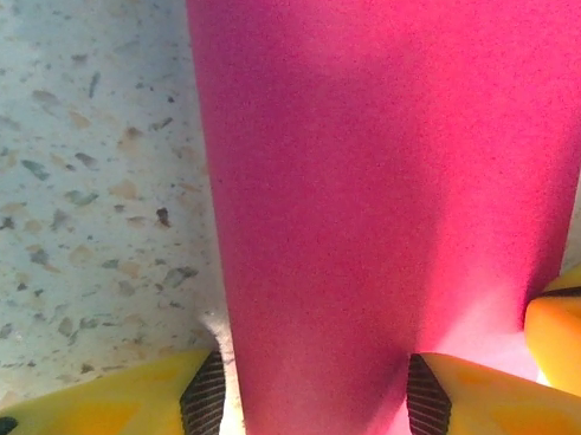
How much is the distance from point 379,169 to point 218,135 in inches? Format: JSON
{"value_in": 1.2}
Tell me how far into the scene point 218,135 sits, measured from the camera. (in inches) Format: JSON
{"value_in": 2.9}
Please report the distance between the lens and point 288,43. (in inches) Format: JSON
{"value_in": 2.7}
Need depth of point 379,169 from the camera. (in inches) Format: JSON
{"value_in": 3.3}
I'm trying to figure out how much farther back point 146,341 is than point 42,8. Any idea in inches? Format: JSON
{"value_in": 1.0}
